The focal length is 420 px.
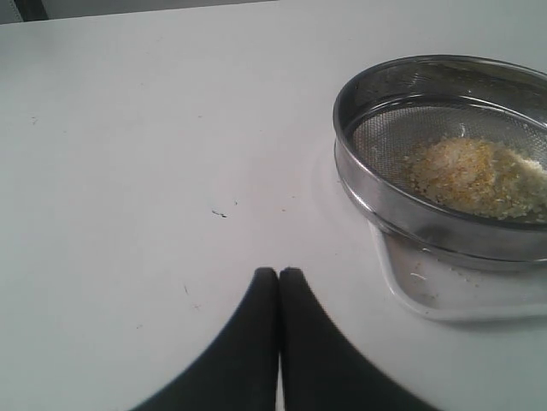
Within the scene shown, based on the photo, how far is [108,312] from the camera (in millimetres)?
265

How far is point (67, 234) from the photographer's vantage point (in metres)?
0.318

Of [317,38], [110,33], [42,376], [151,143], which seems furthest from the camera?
[110,33]

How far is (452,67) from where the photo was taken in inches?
14.59

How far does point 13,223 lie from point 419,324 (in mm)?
303

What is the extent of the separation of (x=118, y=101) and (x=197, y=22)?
0.225 metres

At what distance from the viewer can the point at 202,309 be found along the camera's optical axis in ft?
0.862

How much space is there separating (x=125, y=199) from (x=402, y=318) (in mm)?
228

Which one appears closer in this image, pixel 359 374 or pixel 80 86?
pixel 359 374

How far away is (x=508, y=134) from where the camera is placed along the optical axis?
362 mm

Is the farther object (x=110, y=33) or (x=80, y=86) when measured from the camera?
(x=110, y=33)

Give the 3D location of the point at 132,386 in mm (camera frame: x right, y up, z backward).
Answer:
(-76, -108, -230)

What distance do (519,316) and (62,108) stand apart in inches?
17.90

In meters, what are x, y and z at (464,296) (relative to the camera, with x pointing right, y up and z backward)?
(0.117, -0.067, -0.260)

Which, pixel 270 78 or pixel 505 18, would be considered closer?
pixel 270 78

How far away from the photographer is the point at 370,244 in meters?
0.294

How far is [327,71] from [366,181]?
249 millimetres

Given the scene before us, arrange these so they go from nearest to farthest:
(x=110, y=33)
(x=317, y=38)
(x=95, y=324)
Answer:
(x=95, y=324), (x=317, y=38), (x=110, y=33)

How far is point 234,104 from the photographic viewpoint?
1.458ft

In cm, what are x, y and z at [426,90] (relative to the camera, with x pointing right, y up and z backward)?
(14.0, 8.8, -38.7)

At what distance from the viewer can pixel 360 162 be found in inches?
10.68

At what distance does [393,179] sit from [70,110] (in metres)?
0.343

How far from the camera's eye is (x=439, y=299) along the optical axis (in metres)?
0.260
